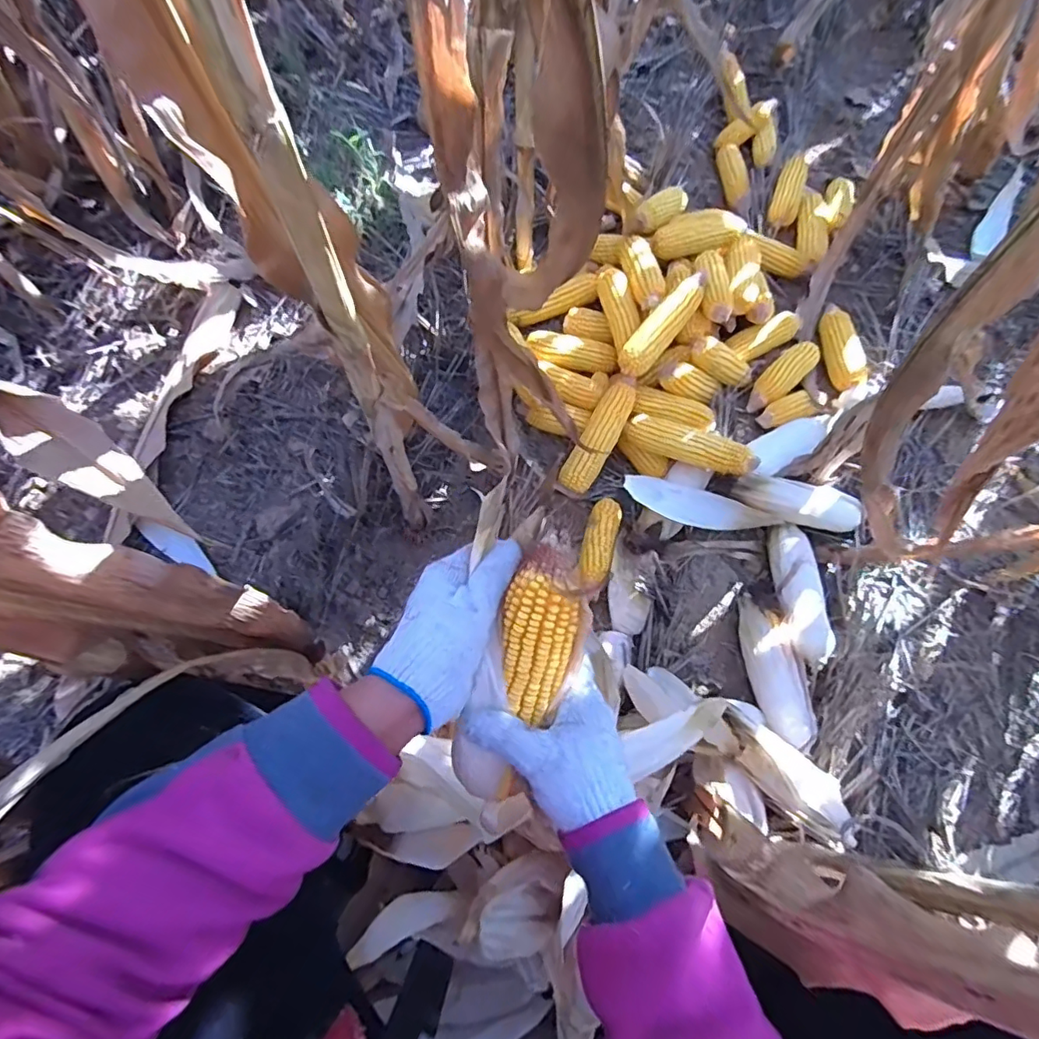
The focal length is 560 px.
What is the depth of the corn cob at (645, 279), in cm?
97.3
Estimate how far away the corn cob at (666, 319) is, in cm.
92.3
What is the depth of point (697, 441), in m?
0.867
